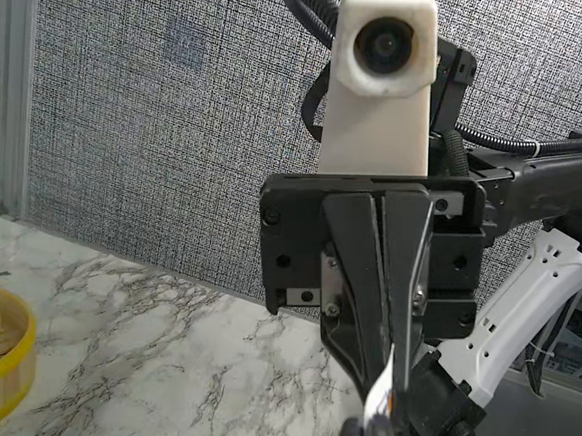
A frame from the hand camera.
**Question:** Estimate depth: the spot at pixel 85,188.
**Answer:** around 79.7 centimeters

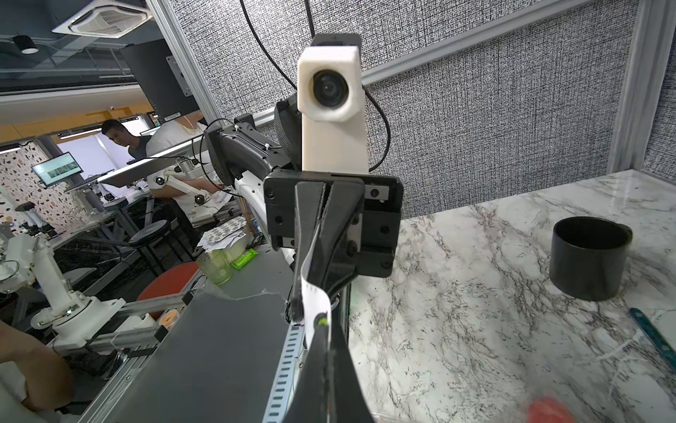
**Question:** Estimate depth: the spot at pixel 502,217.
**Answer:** around 60.4 centimeters

